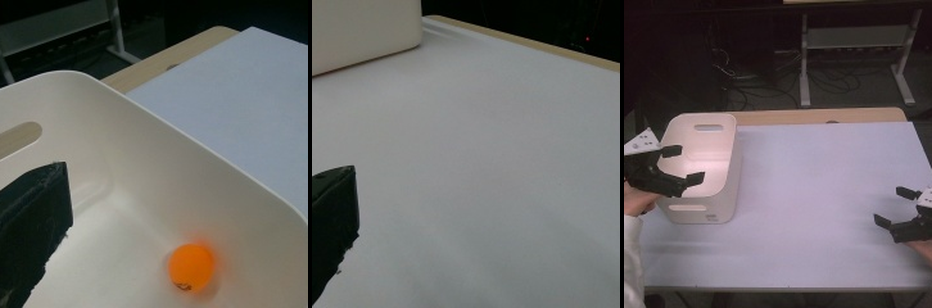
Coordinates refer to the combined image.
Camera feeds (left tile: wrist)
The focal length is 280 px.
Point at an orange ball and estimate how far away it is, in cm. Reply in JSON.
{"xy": [190, 267], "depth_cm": 24.8}
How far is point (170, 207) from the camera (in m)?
0.266
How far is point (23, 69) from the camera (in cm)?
183.4
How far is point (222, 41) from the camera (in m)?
0.644
